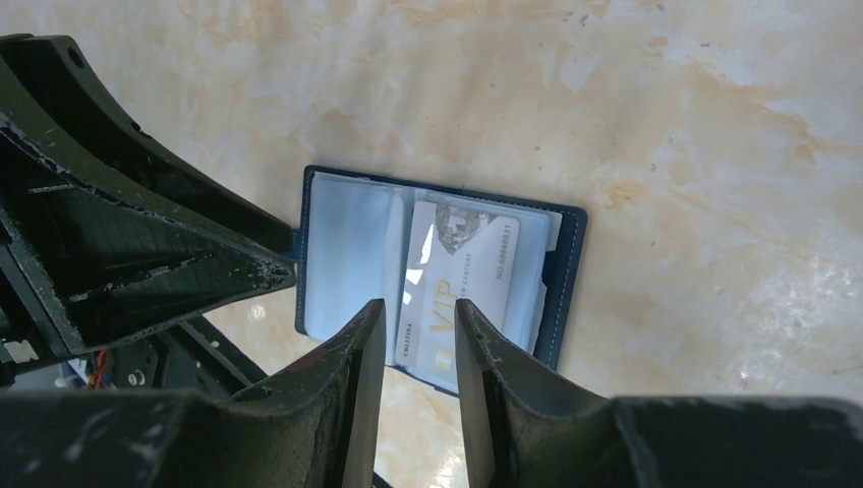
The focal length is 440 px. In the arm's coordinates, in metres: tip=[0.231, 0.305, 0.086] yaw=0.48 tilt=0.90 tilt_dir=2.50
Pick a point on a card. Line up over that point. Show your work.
Card: pixel (462, 238)
Where the gripper would land: (488, 280)
Gap right in the picture ≈ -0.013 m
Gap up in the picture ≈ 0.019 m
Picture right, in the arm's axes = (cos(yaw), sin(yaw)) = (cos(0.48), sin(0.48)) = (0.887, 0.462)
Picture up, in the arm's axes = (-sin(yaw), cos(yaw)) = (-0.462, 0.887)
Move = gap right × picture right + gap up × picture up = -0.013 × (0.887, 0.462) + 0.019 × (-0.462, 0.887) = (-0.020, 0.011) m
Goal = tip + move = (0.231, 0.305) + (-0.020, 0.011) = (0.211, 0.316) m
Distance to move = √((-0.020)² + 0.011²) = 0.023 m
Lined up to begin with (within 0.02 m)? 0.023 ≥ 0.02, so no
